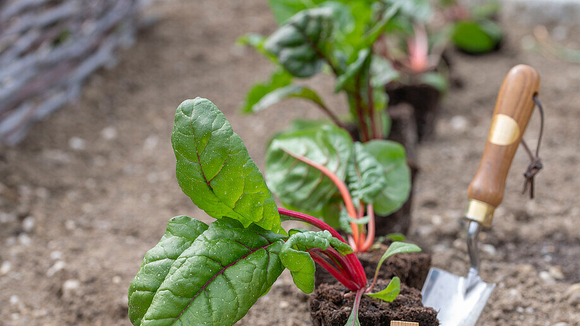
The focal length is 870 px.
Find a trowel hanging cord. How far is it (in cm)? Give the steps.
Location: (536, 157)
Endpoints: (529, 196), (536, 95)
Span in pixels = √((536 - 529)² + (196 - 95)²) = 101 px
Real span ≈ 8.7 cm
Distance = focal length × real span / span in pixels = 870 × 8.7 / 101 = 74.9 cm
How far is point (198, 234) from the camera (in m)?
0.619
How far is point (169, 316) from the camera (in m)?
0.580
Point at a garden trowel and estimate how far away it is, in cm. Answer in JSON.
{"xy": [481, 211], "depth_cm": 71.0}
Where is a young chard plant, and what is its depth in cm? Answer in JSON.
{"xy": [244, 262], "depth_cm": 60.2}
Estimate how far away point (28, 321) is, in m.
0.802
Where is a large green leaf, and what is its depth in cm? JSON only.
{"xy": [208, 290], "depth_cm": 59.1}
